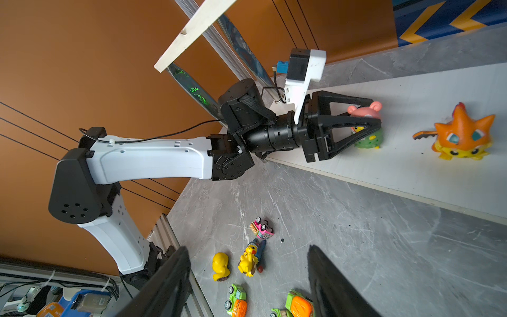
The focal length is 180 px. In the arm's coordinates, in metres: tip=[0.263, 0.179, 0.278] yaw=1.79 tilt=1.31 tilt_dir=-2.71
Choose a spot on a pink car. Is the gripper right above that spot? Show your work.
Pink car: pixel (263, 231)
Where the gripper would land: (365, 304)
Gap right in the picture ~ -0.143 m
Gap up in the picture ~ 0.123 m
Picture right, in the arm's axes = (cos(yaw), sin(yaw)) = (cos(1.79), sin(1.79)) = (-0.217, 0.976)
Picture up, in the arm's axes = (-sin(yaw), cos(yaw)) = (-0.976, -0.217)
Move = gap right * picture right + gap up * picture up = -0.143 * (-0.217, 0.976) + 0.123 * (-0.976, -0.217) = (-0.089, -0.166) m
Target = tip + move = (0.263, 0.179) + (-0.089, -0.166) = (0.174, 0.013) m
Length of the move = sqrt((-0.089)**2 + (-0.166)**2) = 0.188 m
Lined up (within 0.02 m)? 0.188 >= 0.02, so no
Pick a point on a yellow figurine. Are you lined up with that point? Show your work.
Yellow figurine: pixel (220, 259)
Where the gripper would land: (365, 304)
Gap right in the picture ~ -0.267 m
Gap up in the picture ~ 0.095 m
Picture right, in the arm's axes = (cos(yaw), sin(yaw)) = (cos(1.79), sin(1.79)) = (-0.217, 0.976)
Picture up, in the arm's axes = (-sin(yaw), cos(yaw)) = (-0.976, -0.217)
Move = gap right * picture right + gap up * picture up = -0.267 * (-0.217, 0.976) + 0.095 * (-0.976, -0.217) = (-0.035, -0.281) m
Target = tip + move = (0.263, 0.179) + (-0.035, -0.281) = (0.228, -0.102) m
Length of the move = sqrt((-0.035)**2 + (-0.281)**2) = 0.283 m
Lined up (within 0.02 m)? 0.283 >= 0.02, so no
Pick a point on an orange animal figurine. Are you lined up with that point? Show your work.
Orange animal figurine: pixel (455, 144)
Where the gripper would land: (365, 304)
Gap right in the picture ~ 0.156 m
Gap up in the picture ~ 0.101 m
Picture right, in the arm's axes = (cos(yaw), sin(yaw)) = (cos(1.79), sin(1.79)) = (-0.217, 0.976)
Picture up, in the arm's axes = (-sin(yaw), cos(yaw)) = (-0.976, -0.217)
Move = gap right * picture right + gap up * picture up = 0.156 * (-0.217, 0.976) + 0.101 * (-0.976, -0.217) = (-0.132, 0.130) m
Target = tip + move = (0.263, 0.179) + (-0.132, 0.130) = (0.131, 0.309) m
Length of the move = sqrt((-0.132)**2 + 0.130**2) = 0.185 m
Lined up (within 0.02 m)? 0.185 >= 0.02, so no
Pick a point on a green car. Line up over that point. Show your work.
Green car: pixel (235, 305)
Where the gripper would land: (365, 304)
Gap right in the picture ~ -0.220 m
Gap up in the picture ~ 0.013 m
Picture right, in the arm's axes = (cos(yaw), sin(yaw)) = (cos(1.79), sin(1.79)) = (-0.217, 0.976)
Picture up, in the arm's axes = (-sin(yaw), cos(yaw)) = (-0.976, -0.217)
Move = gap right * picture right + gap up * picture up = -0.220 * (-0.217, 0.976) + 0.013 * (-0.976, -0.217) = (0.035, -0.218) m
Target = tip + move = (0.263, 0.179) + (0.035, -0.218) = (0.298, -0.039) m
Length of the move = sqrt(0.035**2 + (-0.218)**2) = 0.221 m
Lined up already (within 0.02 m)? 0.221 >= 0.02, so no
